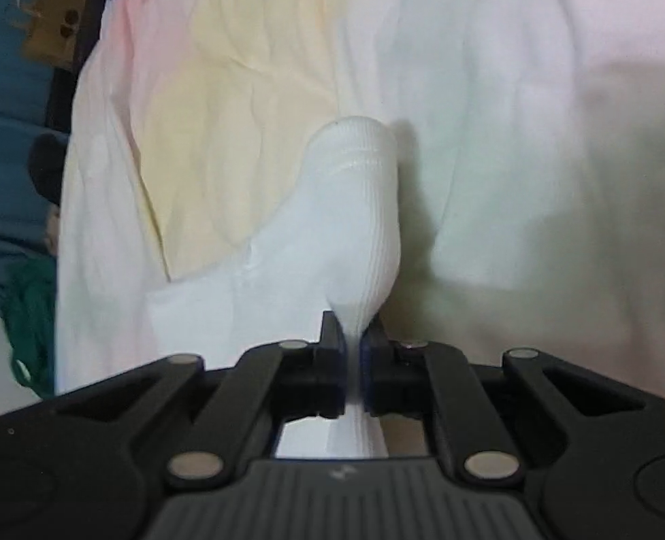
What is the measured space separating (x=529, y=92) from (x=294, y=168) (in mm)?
142

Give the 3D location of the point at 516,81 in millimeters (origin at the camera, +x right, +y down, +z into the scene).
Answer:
(59, -59, 146)

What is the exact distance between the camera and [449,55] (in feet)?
0.567

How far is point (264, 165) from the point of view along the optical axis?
281mm

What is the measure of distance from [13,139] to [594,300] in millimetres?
1786

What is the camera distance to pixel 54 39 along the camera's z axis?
127.6 centimetres

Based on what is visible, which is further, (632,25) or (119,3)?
(119,3)

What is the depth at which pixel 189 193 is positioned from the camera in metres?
0.365

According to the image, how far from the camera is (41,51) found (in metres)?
1.273

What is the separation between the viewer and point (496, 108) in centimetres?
15.4

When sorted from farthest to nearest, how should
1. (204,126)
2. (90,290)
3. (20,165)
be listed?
(20,165) > (90,290) > (204,126)

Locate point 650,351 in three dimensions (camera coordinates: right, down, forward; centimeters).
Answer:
(7.9, 2.3, 10.8)

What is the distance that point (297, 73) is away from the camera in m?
0.263

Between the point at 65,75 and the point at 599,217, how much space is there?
1791 mm

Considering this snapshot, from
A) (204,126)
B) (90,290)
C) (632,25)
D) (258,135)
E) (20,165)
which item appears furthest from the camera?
(20,165)

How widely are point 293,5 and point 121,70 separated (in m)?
0.317

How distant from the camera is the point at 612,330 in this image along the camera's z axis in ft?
0.385

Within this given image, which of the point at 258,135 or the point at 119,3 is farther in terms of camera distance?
the point at 119,3

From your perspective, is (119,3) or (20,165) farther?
(20,165)

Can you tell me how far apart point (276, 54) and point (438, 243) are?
0.174m

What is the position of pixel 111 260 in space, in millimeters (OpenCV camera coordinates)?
(-225, -5, 482)

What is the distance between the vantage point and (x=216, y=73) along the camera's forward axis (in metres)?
0.341

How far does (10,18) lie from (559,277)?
6.314 ft
